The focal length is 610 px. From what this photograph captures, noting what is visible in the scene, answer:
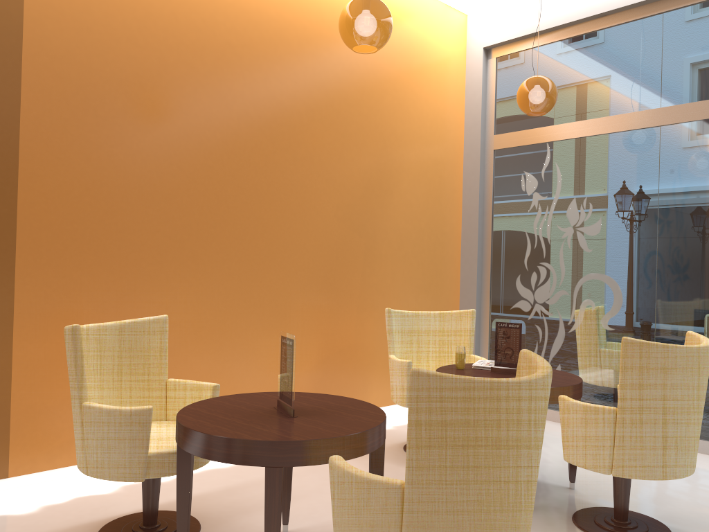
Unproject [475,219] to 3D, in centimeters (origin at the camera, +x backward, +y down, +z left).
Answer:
(-601, -45, -118)

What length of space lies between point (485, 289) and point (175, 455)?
3.91 m

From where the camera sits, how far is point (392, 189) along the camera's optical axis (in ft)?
17.8

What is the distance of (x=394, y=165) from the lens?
544 cm

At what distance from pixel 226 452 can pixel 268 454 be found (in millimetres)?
158

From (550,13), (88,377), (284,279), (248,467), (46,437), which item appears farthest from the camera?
(550,13)

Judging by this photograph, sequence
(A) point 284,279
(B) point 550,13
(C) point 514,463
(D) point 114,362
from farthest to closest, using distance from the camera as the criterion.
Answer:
(B) point 550,13, (A) point 284,279, (D) point 114,362, (C) point 514,463

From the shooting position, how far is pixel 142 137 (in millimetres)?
3855

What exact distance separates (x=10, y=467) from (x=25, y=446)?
0.13 m

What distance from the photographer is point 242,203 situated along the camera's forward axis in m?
4.37

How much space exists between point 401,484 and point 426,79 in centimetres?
463

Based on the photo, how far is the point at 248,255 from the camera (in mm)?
4403

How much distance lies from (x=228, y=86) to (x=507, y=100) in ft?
9.37

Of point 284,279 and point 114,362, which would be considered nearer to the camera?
point 114,362

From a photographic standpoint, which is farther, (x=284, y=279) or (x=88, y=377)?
(x=284, y=279)

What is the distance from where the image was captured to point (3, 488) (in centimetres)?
344

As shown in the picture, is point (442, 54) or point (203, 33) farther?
point (442, 54)

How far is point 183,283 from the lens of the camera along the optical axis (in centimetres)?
406

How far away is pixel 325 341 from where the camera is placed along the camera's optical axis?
492 cm

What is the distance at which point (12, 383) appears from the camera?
3366mm

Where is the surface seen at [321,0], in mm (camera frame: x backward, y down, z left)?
(-4838, -2092, 259)

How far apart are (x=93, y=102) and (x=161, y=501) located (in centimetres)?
233

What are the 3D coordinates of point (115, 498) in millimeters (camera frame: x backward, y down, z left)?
(-3374, 1276, 1311)
